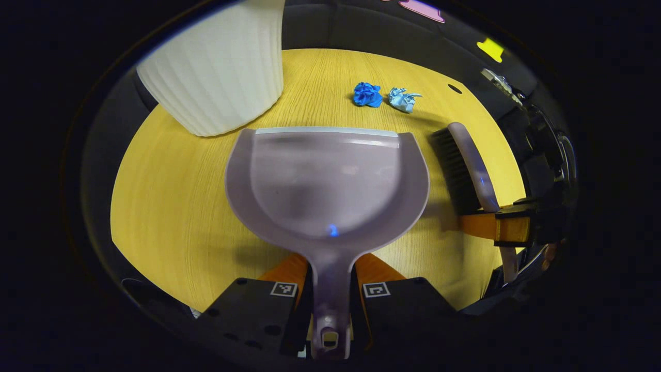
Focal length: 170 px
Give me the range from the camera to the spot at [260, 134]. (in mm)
About 156 millimeters.
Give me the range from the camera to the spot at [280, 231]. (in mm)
About 130 millimeters.
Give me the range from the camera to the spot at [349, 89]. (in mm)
About 211 millimeters.
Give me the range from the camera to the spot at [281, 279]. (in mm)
About 85 millimeters.
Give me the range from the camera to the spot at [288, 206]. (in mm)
About 146 millimeters.
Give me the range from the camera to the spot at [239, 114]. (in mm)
About 151 millimeters.
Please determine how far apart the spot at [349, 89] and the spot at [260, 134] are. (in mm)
About 160 millimeters.
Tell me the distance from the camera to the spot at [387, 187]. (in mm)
Maybe 153 millimeters.
